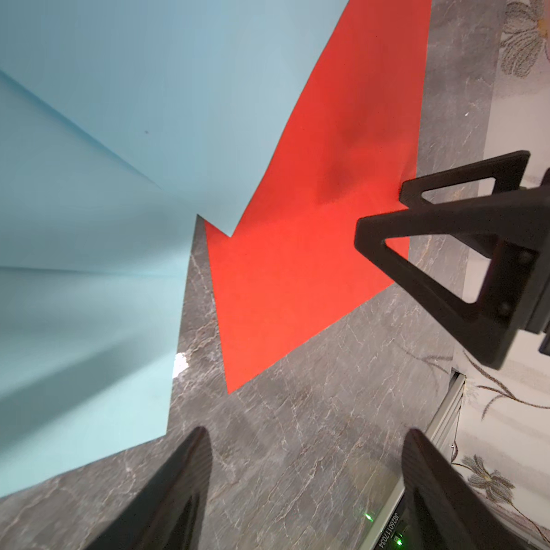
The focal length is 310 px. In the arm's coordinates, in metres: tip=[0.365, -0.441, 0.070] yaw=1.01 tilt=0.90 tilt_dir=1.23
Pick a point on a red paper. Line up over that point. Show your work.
Red paper: pixel (293, 277)
Going straight down, the gripper lands at: (203, 377)
Gap right in the image ~ 0.055 m
Gap up in the image ~ 0.027 m
Image right, in the arm's axes = (cos(yaw), sin(yaw)) = (cos(1.01), sin(1.01)) = (0.532, 0.847)
Image up, in the arm's axes = (-sin(yaw), cos(yaw)) = (-0.847, 0.532)
Move = gap right * image right + gap up * image up = 0.055 * (0.532, 0.847) + 0.027 * (-0.847, 0.532) = (0.006, 0.061) m
Goal = tip + move = (0.365, -0.441) + (0.006, 0.061) = (0.371, -0.380) m
Distance to move = sqrt(0.006**2 + 0.061**2) = 0.061 m
Lined up to begin with (within 0.02 m)? 0.061 >= 0.02, so no
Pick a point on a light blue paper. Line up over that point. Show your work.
Light blue paper: pixel (180, 81)
Going straight down, the gripper lands at: (203, 377)
Gap right in the image ~ 0.001 m
Gap up in the image ~ 0.101 m
Image right, in the arm's axes = (cos(yaw), sin(yaw)) = (cos(1.01), sin(1.01)) = (0.532, 0.847)
Image up, in the arm's axes = (-sin(yaw), cos(yaw)) = (-0.847, 0.532)
Move = gap right * image right + gap up * image up = 0.001 * (0.532, 0.847) + 0.101 * (-0.847, 0.532) = (-0.085, 0.055) m
Goal = tip + move = (0.365, -0.441) + (-0.085, 0.055) = (0.280, -0.386) m
Distance to move = sqrt((-0.085)**2 + 0.055**2) = 0.101 m
Lined up to begin with (within 0.02 m)? 0.101 >= 0.02, so no
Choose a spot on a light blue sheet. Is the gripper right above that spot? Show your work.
Light blue sheet: pixel (15, 360)
Going straight down, the gripper lands at: (203, 377)
Gap right in the image ~ -0.051 m
Gap up in the image ~ 0.033 m
Image right, in the arm's axes = (cos(yaw), sin(yaw)) = (cos(1.01), sin(1.01)) = (0.532, 0.847)
Image up, in the arm's axes = (-sin(yaw), cos(yaw)) = (-0.847, 0.532)
Move = gap right * image right + gap up * image up = -0.051 * (0.532, 0.847) + 0.033 * (-0.847, 0.532) = (-0.055, -0.026) m
Goal = tip + move = (0.365, -0.441) + (-0.055, -0.026) = (0.310, -0.467) m
Distance to move = sqrt((-0.055)**2 + (-0.026)**2) = 0.061 m
Lined up (within 0.02 m)? 0.061 >= 0.02, so no
